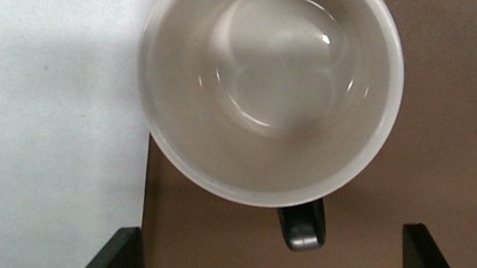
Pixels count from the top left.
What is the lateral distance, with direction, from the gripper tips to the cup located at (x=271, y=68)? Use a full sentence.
The left-right offset of the cup located at (x=271, y=68) with respect to the end effector is 0.6 centimetres left.
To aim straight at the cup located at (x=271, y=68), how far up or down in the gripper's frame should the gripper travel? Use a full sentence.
In the gripper's own frame, the cup located at (x=271, y=68)'s up/down displacement from the approach line is 5.2 centimetres up.
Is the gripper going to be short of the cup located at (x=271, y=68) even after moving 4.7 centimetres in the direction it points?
yes
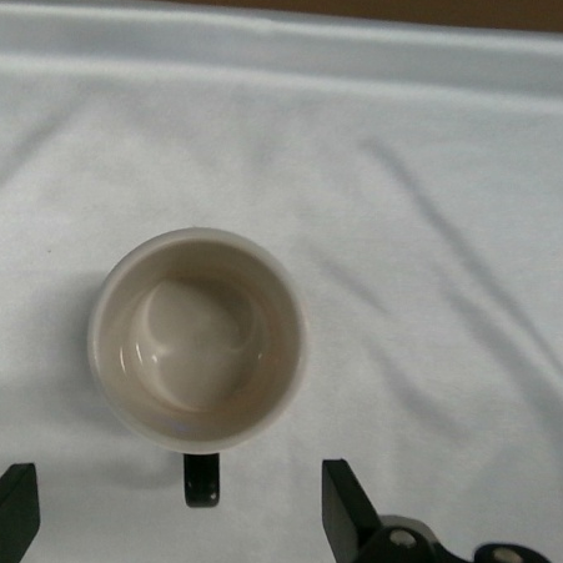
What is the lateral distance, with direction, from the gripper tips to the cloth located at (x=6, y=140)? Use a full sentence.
The left-right offset of the cloth located at (x=6, y=140) with respect to the end effector is 11.3 centimetres left.
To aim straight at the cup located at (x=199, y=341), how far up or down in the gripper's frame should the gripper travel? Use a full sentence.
In the gripper's own frame, the cup located at (x=199, y=341)'s up/down displacement from the approach line is 1.9 centimetres up.
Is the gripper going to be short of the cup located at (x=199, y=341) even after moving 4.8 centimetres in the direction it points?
yes
